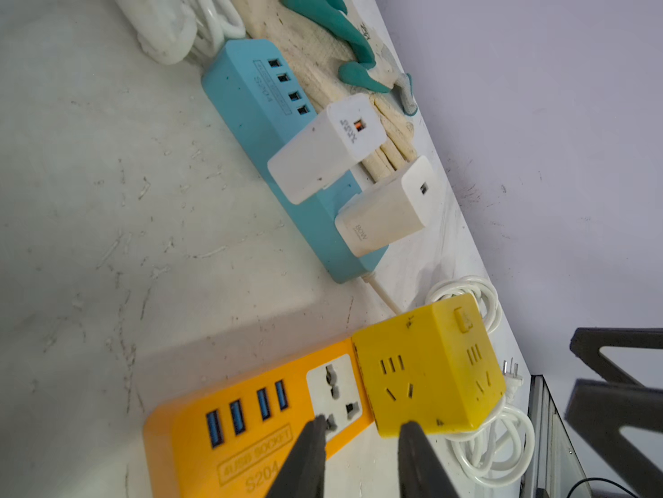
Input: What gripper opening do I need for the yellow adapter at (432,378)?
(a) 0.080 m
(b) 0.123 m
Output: a
